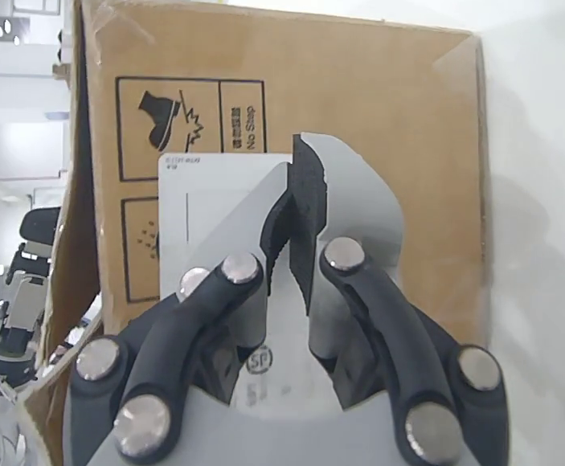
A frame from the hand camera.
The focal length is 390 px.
Question: Which object lies further away from the lens, pixel <450, 149> or pixel <118, 88>?
Answer: Pixel <450, 149> is deeper.

Question: distance from camera to pixel <414, 179>? No need to be exact.
Answer: The camera is 15 centimetres from pixel <414, 179>.

Question: which is nearer, pixel <329, 342> or pixel <134, 38>
Answer: It's pixel <329, 342>.

Question: Which is the more faraway one, pixel <317, 210> or pixel <526, 382>?
Answer: It's pixel <526, 382>.

Question: how far pixel <414, 179> from pixel <118, 88>
No need to be exact.
Answer: Estimated: 11 centimetres.

